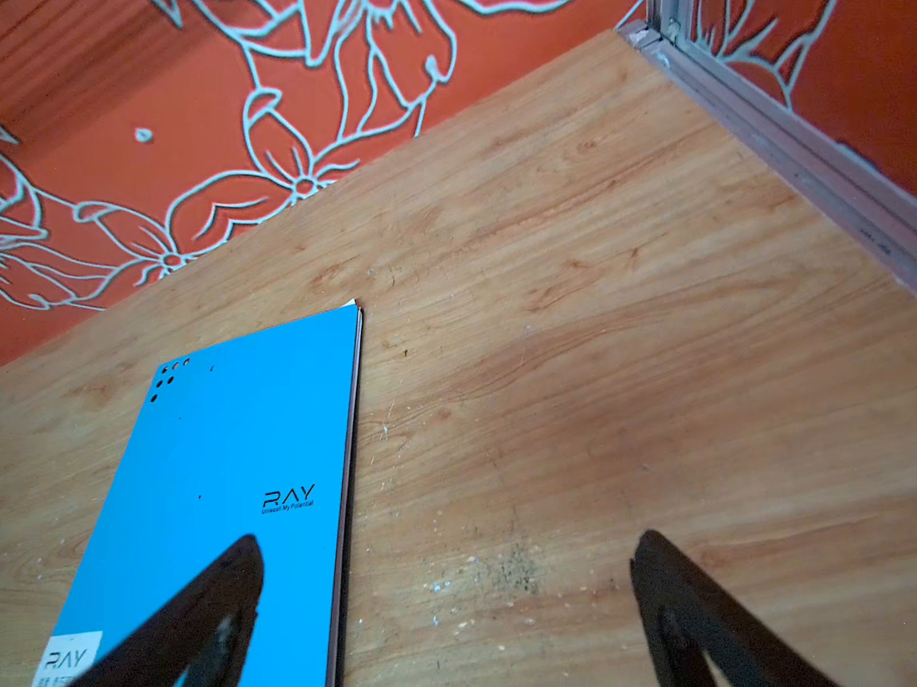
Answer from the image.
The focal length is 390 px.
**Question:** how far left or right do the fingers have to go to be in line with the folder at pixel (x=222, y=464)
1: 18 centimetres left 2: 18 centimetres right
**Answer:** 1: 18 centimetres left

**Question:** if the hand moves 27 centimetres straight ahead, does it still fall short of the folder at pixel (x=222, y=464)
1: No 2: Yes
**Answer:** 1: No

